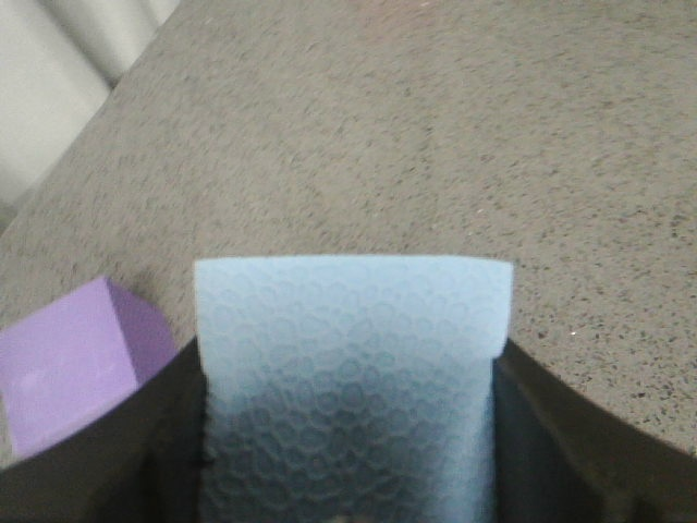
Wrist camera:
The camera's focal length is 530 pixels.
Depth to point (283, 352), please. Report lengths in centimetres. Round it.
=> about 9 centimetres
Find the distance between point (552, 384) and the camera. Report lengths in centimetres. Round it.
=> about 9 centimetres
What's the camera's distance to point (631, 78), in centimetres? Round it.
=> about 33 centimetres
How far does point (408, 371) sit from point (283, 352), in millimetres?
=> about 22 millimetres
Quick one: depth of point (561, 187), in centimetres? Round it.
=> about 30 centimetres
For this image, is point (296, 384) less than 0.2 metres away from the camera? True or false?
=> true
